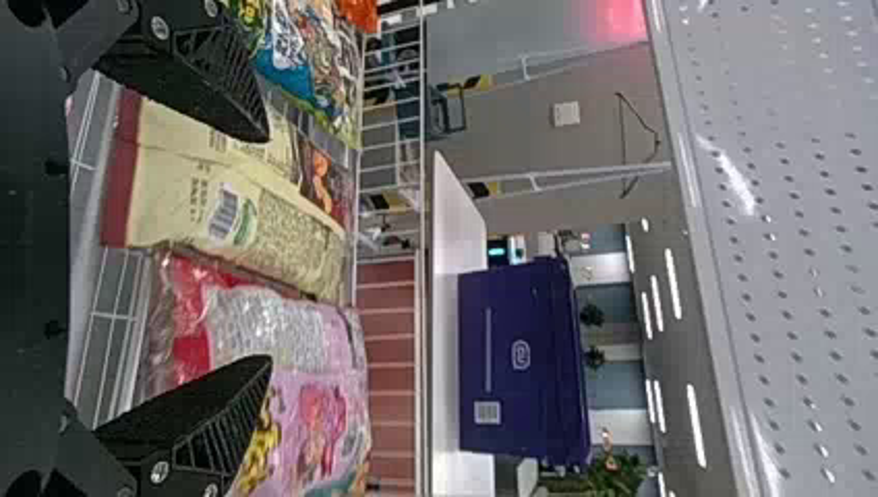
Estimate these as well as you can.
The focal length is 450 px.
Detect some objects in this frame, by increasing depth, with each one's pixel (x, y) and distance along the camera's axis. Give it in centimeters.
- white perforated metal panel: [773, 104], 39.6 cm
- dark blue storage box: [520, 361], 119.5 cm
- green potted plant: [591, 313], 1280.0 cm

